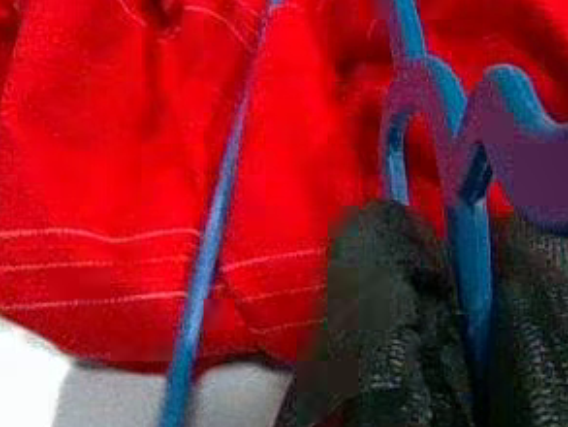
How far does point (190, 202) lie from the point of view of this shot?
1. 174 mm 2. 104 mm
1.
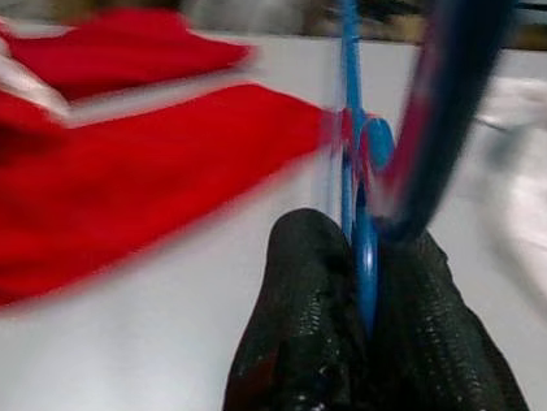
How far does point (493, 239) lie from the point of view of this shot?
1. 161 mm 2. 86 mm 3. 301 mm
3.
